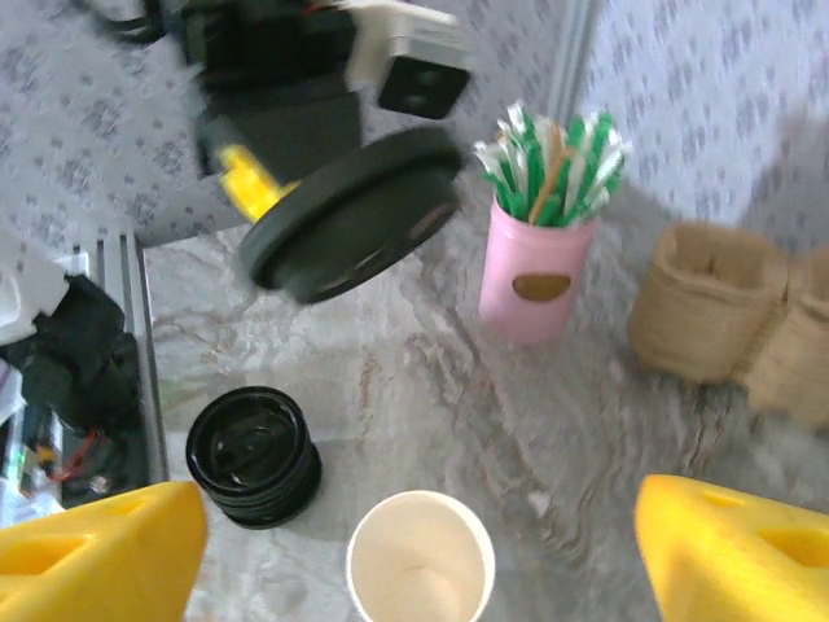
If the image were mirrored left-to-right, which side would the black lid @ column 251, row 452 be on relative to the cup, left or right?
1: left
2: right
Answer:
2
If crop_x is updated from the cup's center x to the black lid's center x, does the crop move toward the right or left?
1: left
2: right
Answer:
1
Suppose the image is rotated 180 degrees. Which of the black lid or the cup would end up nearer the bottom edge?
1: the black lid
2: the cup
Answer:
1
